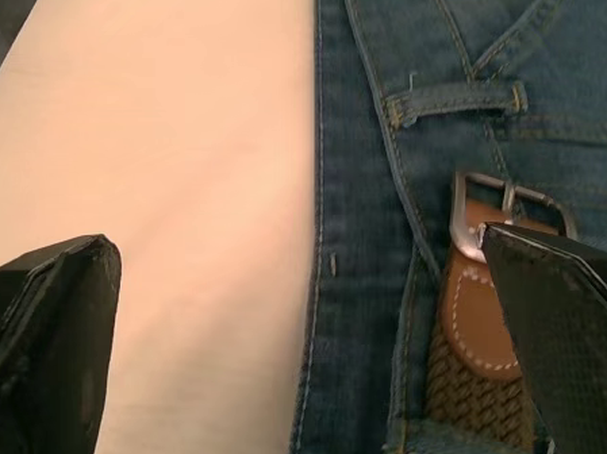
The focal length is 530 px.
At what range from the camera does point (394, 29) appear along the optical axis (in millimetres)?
212

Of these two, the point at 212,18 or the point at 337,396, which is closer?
the point at 337,396

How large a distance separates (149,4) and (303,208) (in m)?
0.141

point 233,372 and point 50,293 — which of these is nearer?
point 50,293

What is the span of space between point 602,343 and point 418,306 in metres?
0.091

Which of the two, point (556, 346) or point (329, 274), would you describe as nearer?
point (556, 346)

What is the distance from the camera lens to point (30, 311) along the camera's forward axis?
6.3 cm

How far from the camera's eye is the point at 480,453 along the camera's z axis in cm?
12.7

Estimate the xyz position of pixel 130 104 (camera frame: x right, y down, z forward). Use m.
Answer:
(-0.074, -0.052, 0.220)

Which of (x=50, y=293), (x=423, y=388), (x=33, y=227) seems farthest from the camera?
(x=33, y=227)

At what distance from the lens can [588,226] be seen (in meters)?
0.176

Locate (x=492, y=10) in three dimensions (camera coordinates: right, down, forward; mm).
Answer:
(78, -89, 215)

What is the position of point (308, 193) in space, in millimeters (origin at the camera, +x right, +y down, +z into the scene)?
(2, -12, 188)

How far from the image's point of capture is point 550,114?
0.193 metres

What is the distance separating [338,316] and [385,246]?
0.028 metres

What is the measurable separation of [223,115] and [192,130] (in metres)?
0.014

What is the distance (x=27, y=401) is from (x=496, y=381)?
0.113m

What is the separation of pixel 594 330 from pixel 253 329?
0.373ft

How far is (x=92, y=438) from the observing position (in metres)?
0.081

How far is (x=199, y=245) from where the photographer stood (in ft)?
0.607

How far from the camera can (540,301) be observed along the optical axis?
0.274 ft

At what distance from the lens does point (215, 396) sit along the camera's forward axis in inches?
6.40

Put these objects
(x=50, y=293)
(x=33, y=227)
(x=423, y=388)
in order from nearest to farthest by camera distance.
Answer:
(x=50, y=293) → (x=423, y=388) → (x=33, y=227)
